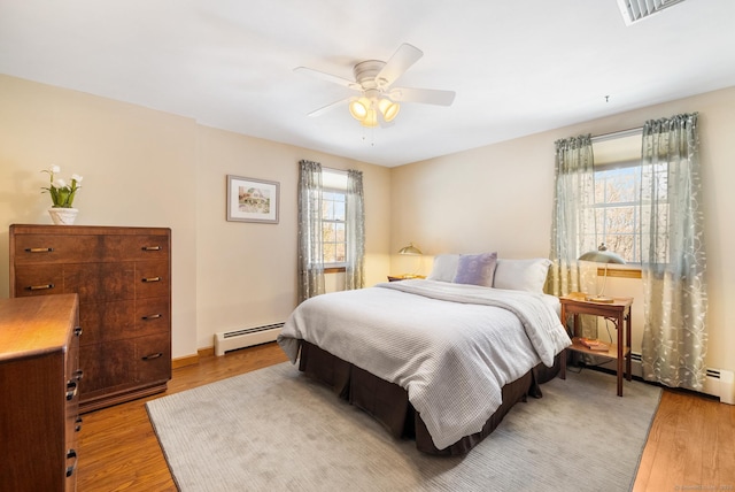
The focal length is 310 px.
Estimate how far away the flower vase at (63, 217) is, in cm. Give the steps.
Endpoints: (48, 211), (78, 211)
Physical size ≈ 21.6 cm
Size in pixels = 78 - 48 = 30 px
Distance from the camera = focal length * physical size / size in pixels = 310 * 21.6 / 30 = 223.2 cm
